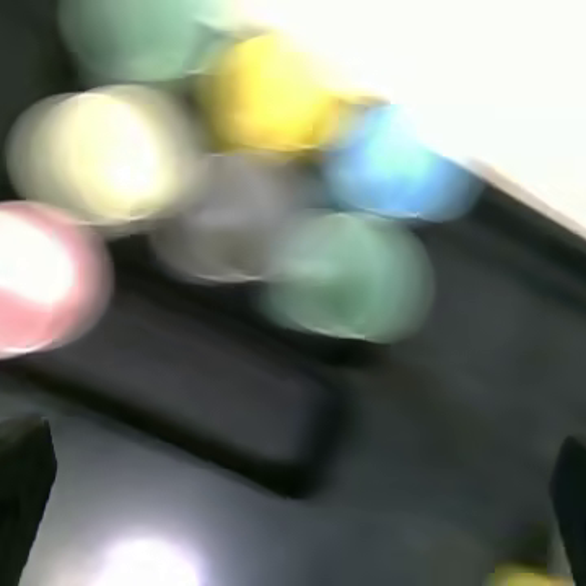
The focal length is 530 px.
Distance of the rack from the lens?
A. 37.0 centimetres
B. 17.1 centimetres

A

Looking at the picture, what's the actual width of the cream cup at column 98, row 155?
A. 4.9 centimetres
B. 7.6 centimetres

B

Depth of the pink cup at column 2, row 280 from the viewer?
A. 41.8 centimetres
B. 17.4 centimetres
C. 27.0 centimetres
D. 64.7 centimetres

C

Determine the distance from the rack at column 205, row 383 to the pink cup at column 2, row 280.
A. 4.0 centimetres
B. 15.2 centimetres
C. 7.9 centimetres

B

